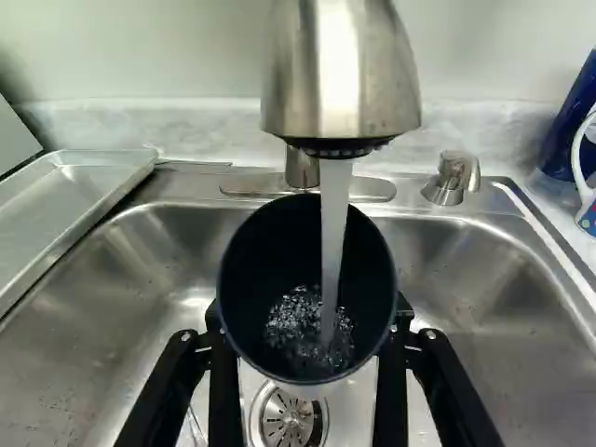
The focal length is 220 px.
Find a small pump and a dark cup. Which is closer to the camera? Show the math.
Small pump: at (453, 177), depth ≈ 27.6 cm
Dark cup: at (244, 279), depth ≈ 13.4 cm
Depths: 13.4 < 27.6
Closer: dark cup
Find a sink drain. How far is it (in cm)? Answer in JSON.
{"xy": [284, 419], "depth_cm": 31.5}
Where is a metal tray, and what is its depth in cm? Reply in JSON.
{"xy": [70, 200], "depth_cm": 33.2}
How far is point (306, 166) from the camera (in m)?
0.278
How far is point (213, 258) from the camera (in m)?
0.379
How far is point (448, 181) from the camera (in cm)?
28.4
